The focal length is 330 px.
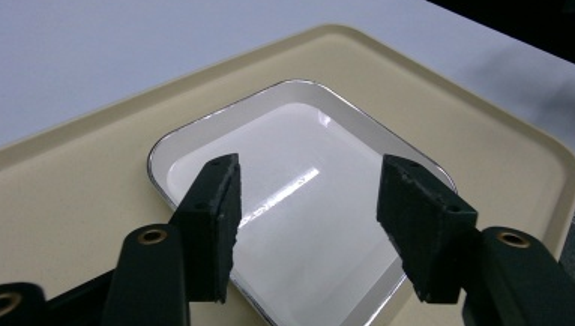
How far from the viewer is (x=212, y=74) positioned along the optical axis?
273 millimetres

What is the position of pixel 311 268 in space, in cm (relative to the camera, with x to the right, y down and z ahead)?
(1.4, 5.9, 18.5)

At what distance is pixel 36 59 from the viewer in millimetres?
271

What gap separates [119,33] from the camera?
12.27 inches

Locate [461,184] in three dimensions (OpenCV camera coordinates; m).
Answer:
(0.130, 0.016, 0.245)

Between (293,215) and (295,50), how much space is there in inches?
7.49

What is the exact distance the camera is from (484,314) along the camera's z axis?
6.5 cm

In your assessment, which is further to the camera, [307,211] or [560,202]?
[560,202]

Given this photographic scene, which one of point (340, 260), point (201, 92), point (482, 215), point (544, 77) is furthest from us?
point (544, 77)

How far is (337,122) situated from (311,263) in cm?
12.6

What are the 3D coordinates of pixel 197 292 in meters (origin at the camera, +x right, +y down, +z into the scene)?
(-0.020, 0.029, 0.073)

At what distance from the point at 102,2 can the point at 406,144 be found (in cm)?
34.4

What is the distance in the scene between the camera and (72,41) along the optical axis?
0.294m

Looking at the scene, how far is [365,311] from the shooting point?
6.85 inches

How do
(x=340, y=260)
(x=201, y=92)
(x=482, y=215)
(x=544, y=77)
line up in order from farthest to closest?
(x=544, y=77) > (x=201, y=92) > (x=482, y=215) > (x=340, y=260)

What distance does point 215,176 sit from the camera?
0.082 metres

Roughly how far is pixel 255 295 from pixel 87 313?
116mm

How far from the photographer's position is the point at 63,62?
27.3 cm

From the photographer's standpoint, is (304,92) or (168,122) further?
(304,92)

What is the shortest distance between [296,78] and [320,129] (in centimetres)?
6.7

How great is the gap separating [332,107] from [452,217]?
211 millimetres

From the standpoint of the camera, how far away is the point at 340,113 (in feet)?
0.888

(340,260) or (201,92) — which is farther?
(201,92)
